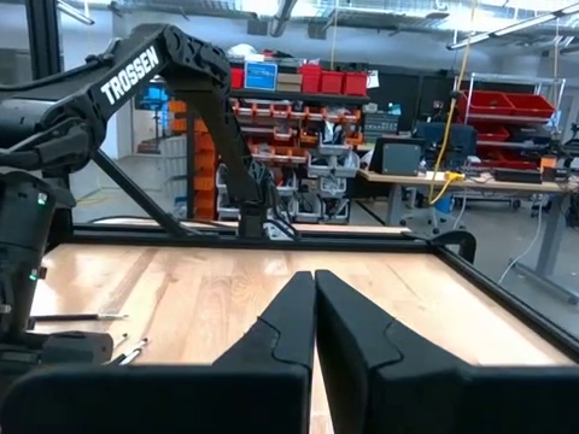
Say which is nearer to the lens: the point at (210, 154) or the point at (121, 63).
the point at (121, 63)
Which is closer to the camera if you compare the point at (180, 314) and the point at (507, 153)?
the point at (180, 314)
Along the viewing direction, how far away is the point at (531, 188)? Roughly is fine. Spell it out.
two hundred forty centimetres
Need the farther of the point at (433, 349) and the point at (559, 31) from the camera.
the point at (559, 31)
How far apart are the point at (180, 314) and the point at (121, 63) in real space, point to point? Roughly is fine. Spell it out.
thirty centimetres
